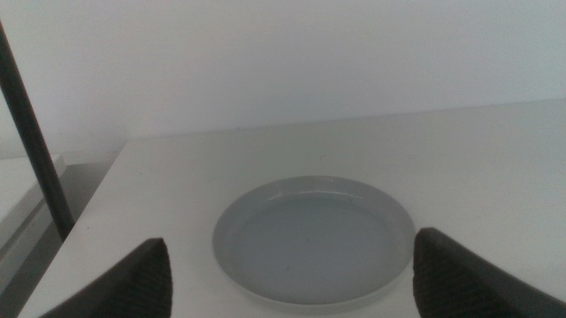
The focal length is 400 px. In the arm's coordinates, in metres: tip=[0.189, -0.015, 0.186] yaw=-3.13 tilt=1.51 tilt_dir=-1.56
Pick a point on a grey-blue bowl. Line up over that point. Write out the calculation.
Grey-blue bowl: at (315, 238)
Going straight down, the gripper lands: below the image
Offset right in the image ~ 0.020 m
Offset up in the image ~ 0.223 m
Image right, in the arm's axes = (cos(yaw), sin(yaw)) = (cos(-3.13), sin(-3.13)) = (-1.000, -0.012)
Image up, in the arm's axes = (-sin(yaw), cos(yaw)) = (0.012, -1.000)
Move = offset right * image right + offset up * image up = 0.020 * (-1.000, -0.012) + 0.223 * (0.012, -1.000) = (-0.017, -0.223) m
Target = tip + move = (0.189, -0.015) + (-0.017, -0.223) = (0.172, -0.238) m
Distance to move = sqrt((-0.017)**2 + (-0.223)**2) = 0.224 m
Already lined up (within 0.02 m)? 0.224 >= 0.02, so no
